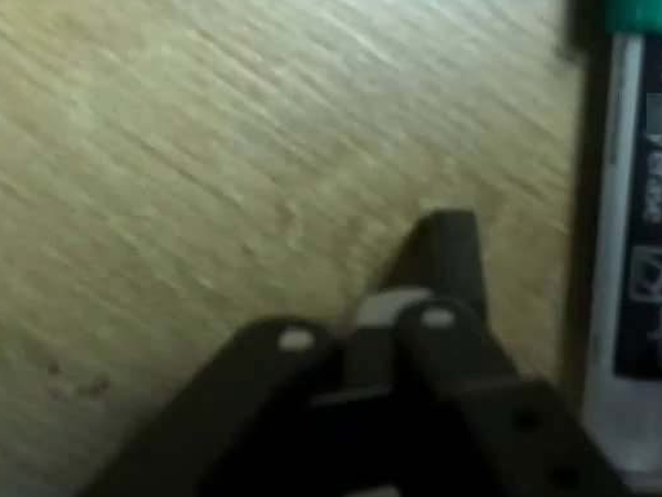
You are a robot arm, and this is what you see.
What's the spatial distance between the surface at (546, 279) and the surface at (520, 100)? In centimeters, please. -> 3.5
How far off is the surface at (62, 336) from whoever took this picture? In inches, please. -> 7.0
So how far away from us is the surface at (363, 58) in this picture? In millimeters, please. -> 170
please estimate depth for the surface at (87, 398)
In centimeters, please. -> 18.0
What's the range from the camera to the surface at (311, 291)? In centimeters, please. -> 17.8
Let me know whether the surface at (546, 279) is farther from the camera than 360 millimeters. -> Nope
